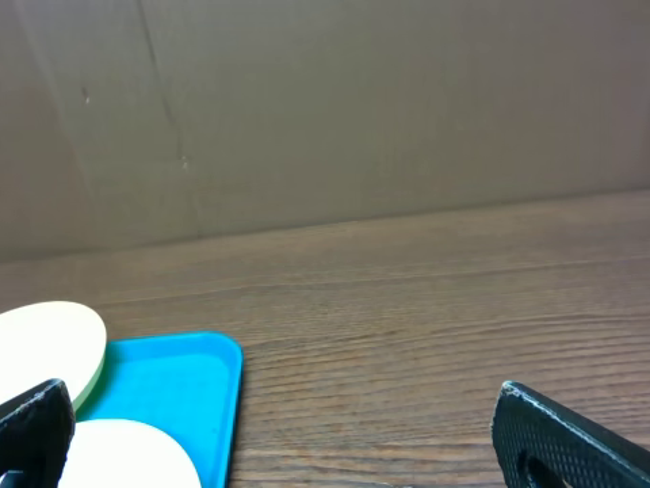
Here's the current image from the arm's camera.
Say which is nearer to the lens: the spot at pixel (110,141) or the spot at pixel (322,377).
spot at pixel (322,377)
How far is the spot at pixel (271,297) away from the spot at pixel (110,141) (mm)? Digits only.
315
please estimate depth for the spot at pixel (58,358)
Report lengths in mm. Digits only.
386
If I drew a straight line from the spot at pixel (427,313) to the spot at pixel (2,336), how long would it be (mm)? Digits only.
413
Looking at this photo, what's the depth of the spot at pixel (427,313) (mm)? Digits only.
419
